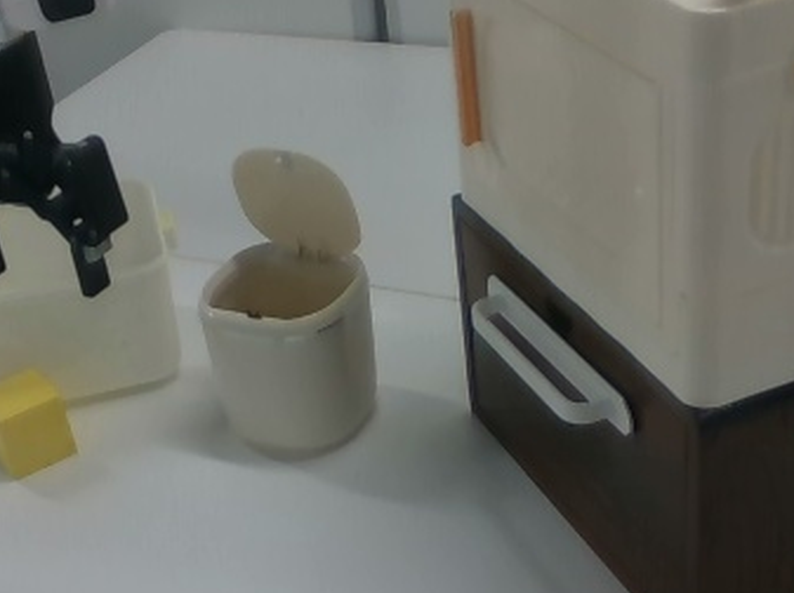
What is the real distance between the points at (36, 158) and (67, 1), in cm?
9.7
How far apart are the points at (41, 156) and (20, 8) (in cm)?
9.1
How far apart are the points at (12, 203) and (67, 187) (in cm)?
3.5
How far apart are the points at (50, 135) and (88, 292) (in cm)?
10.2
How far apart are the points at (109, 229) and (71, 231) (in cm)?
2.5
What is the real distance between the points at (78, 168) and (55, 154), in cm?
2.4
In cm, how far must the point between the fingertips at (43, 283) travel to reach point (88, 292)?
4.9
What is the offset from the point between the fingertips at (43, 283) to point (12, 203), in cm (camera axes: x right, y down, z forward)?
-1.1, -4.8, -4.2
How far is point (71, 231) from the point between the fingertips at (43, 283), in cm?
7.0
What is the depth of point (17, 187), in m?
0.87
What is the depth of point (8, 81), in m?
0.83
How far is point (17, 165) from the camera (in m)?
0.87
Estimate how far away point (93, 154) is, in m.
0.86
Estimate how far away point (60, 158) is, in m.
0.86
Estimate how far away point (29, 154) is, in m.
0.86
